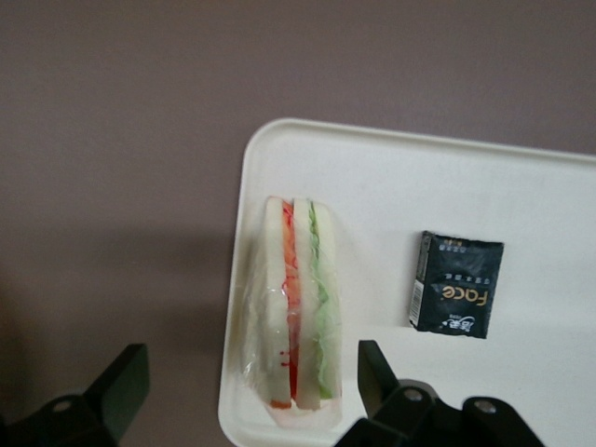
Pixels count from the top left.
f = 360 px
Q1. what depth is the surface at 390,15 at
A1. 27.2cm

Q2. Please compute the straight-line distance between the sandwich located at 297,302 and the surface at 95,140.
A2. 20.8cm

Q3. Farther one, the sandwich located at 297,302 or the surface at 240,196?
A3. the surface at 240,196

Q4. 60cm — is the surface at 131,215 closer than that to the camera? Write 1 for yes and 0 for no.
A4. 1

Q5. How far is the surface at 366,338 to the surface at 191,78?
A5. 24.8cm

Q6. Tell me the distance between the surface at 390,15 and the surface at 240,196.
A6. 17.9cm

